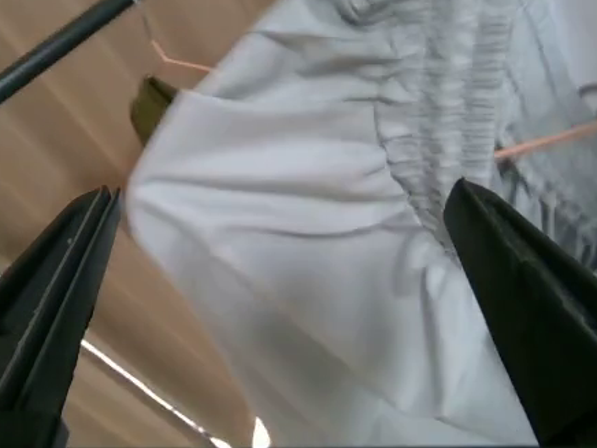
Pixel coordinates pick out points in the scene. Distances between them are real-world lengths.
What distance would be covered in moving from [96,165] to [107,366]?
0.35 meters

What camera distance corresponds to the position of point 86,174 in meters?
0.64

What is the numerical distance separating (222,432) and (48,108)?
769 millimetres

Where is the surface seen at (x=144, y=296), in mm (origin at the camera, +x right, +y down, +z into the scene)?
(-272, 127, 758)

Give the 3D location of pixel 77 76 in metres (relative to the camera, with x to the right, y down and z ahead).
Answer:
(-0.306, -0.206, 0.579)

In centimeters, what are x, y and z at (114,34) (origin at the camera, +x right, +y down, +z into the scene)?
(-26.0, -26.8, 59.6)

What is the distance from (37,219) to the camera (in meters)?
0.61

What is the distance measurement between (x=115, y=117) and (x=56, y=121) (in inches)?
3.32

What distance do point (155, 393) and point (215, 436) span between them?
22.2cm

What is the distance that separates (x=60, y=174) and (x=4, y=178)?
73 millimetres

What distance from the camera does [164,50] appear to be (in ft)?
2.12

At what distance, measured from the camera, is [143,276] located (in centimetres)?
74.5

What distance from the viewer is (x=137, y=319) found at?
0.77 m

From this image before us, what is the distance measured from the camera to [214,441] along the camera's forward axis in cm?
99.9

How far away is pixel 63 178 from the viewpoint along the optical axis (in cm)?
61.1

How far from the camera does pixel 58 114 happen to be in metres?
0.58

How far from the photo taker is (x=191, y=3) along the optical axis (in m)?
0.64

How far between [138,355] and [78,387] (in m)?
0.11
